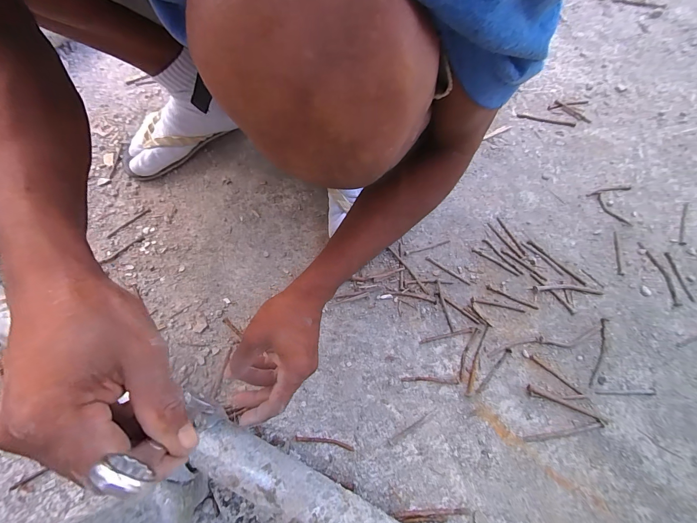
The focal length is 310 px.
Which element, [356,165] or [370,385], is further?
[370,385]

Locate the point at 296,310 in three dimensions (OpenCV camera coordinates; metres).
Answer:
(-0.051, 0.048, 0.308)

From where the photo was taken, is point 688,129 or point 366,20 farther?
point 688,129

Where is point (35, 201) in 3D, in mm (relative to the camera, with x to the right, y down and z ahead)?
(-186, -36, 187)

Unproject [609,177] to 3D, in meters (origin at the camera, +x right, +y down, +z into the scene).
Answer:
(0.435, -0.140, 0.524)

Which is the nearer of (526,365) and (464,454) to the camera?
(464,454)

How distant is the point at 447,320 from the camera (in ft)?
1.45

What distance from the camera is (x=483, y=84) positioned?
19.6 cm

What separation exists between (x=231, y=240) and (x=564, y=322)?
506 millimetres

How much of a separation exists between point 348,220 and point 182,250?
0.30 meters

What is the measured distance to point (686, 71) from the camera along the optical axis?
1.953 feet

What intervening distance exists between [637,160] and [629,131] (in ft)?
0.20

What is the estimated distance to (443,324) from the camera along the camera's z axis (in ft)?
1.45

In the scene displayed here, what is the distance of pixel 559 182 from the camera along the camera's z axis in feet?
1.74

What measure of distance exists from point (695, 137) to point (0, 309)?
1070 mm

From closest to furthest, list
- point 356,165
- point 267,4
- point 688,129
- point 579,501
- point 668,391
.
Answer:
point 267,4 < point 356,165 < point 579,501 < point 668,391 < point 688,129

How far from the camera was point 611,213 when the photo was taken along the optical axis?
503mm

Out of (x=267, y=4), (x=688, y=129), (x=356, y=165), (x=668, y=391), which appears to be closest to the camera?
(x=267, y=4)

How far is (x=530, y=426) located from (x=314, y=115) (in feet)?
1.46

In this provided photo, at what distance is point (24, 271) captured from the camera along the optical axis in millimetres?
172

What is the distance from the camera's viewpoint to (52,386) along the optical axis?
0.470 feet

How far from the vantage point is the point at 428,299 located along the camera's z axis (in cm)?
45.4

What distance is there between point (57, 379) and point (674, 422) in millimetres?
616
